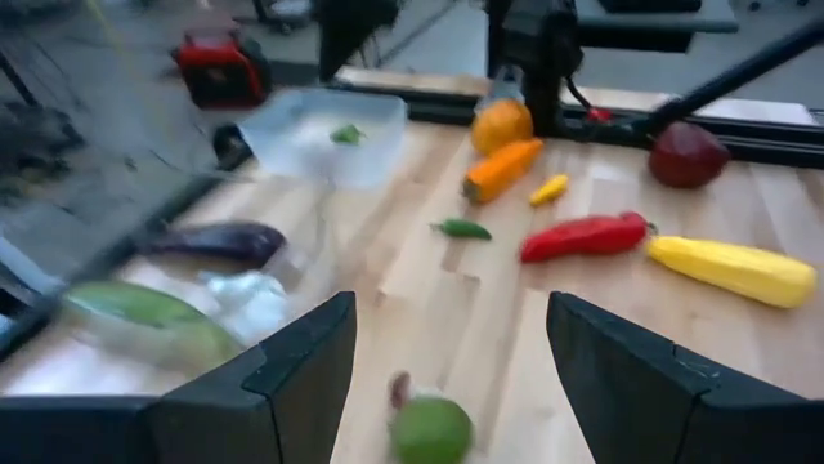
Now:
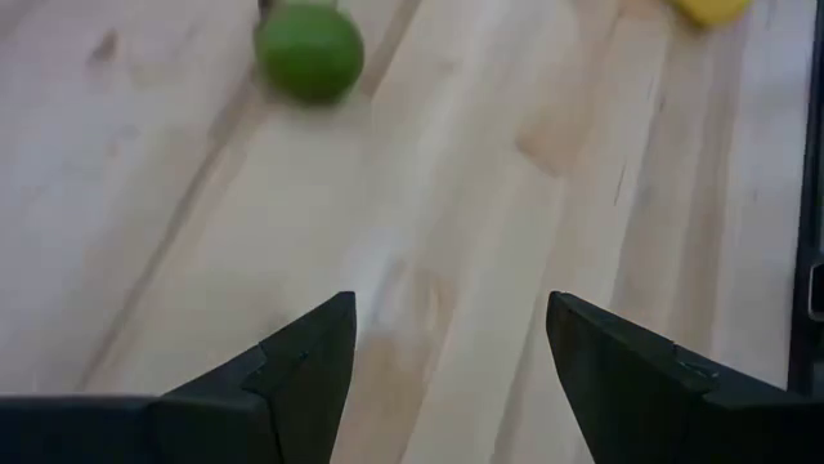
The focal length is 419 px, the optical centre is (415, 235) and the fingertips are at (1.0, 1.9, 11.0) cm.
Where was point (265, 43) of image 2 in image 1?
[398, 438]
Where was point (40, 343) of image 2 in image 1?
out of view
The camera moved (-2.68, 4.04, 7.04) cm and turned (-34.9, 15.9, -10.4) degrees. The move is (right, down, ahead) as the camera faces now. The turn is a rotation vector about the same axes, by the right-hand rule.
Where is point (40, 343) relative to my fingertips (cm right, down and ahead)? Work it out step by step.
In image 1: out of view, so can't triangulate
Depth ≈ 17.1 cm
Right of the camera ≈ -15.6 cm
Down from the camera ≈ 4.5 cm
Offset = (right, down, depth) - fingertips = (-15.6, 4.5, 17.1) - (1.0, 1.9, 11.0) = (-16.6, 2.6, 6.1) cm
Between the fingers? no
